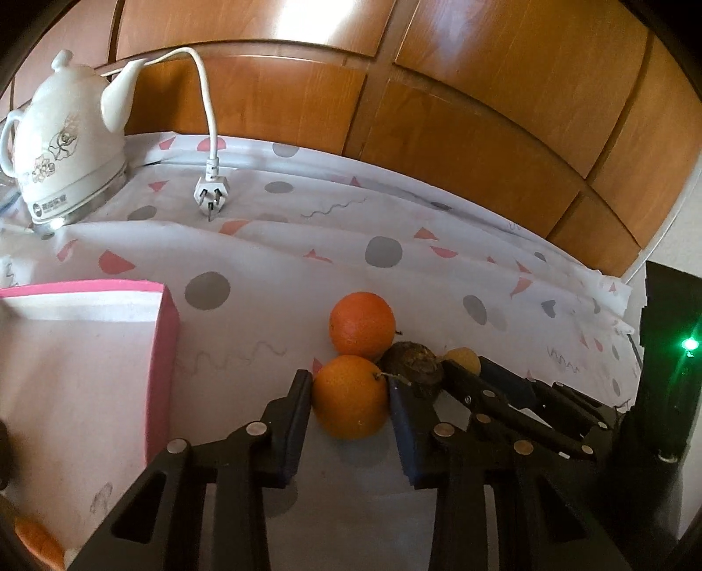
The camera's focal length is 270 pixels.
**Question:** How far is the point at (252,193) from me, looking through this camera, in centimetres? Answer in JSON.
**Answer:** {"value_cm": 24.0}

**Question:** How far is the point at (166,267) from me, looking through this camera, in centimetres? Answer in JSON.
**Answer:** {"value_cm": 15.3}

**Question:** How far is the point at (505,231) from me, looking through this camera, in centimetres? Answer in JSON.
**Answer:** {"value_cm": 35.1}

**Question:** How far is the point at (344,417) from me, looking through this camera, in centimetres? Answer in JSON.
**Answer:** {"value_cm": 10.6}

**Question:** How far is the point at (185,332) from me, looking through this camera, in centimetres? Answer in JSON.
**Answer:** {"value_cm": 13.3}

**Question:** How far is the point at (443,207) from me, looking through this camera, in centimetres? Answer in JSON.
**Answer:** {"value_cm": 33.3}

